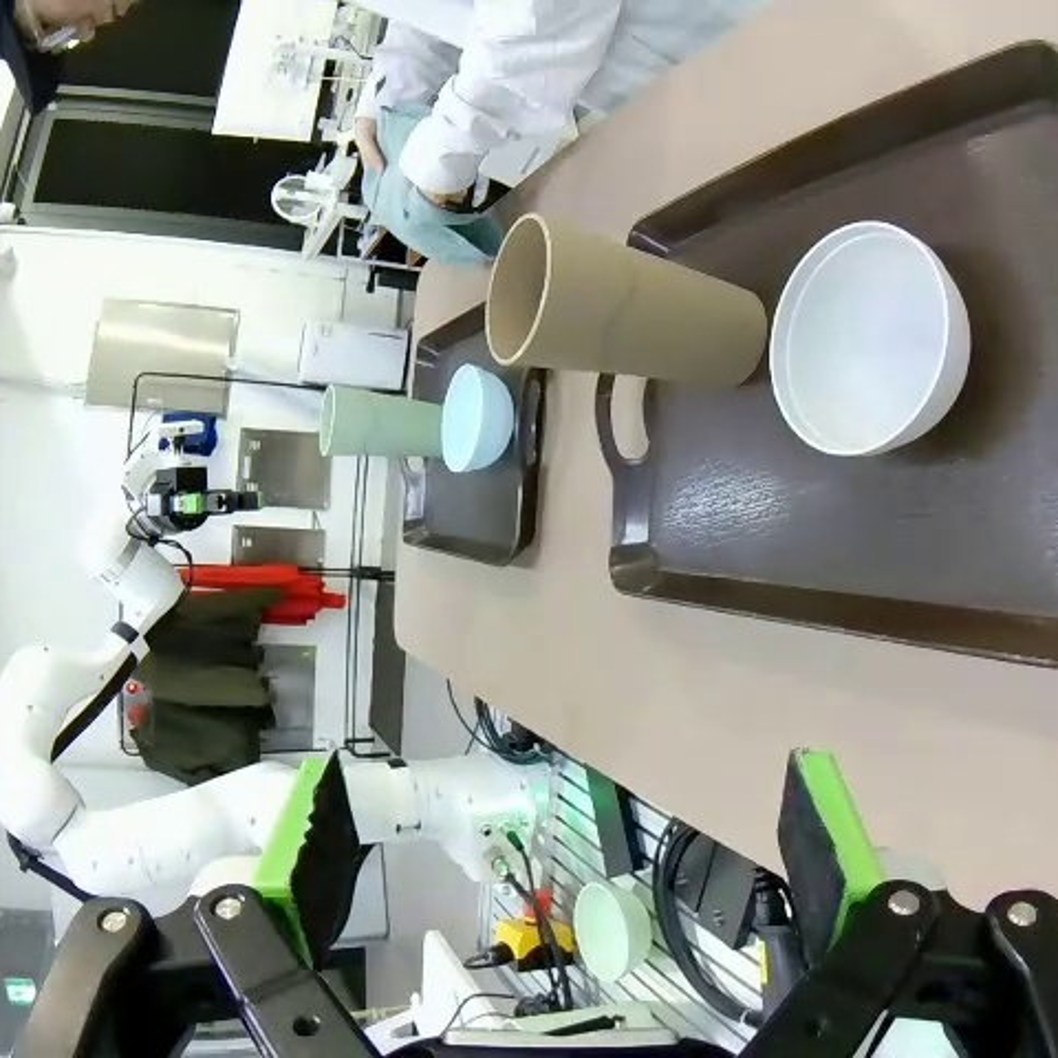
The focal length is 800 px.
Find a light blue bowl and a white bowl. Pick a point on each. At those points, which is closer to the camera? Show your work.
Light blue bowl: pixel (479, 413), depth ≈ 78.2 cm
White bowl: pixel (869, 336), depth ≈ 39.1 cm
Depths: 39.1 < 78.2
Closer to the camera: white bowl
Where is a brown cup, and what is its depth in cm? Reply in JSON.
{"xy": [576, 303], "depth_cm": 41.0}
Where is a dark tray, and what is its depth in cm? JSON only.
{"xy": [977, 538], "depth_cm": 34.5}
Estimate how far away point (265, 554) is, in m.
4.317
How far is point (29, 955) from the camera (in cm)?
351.7
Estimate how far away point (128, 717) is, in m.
3.934
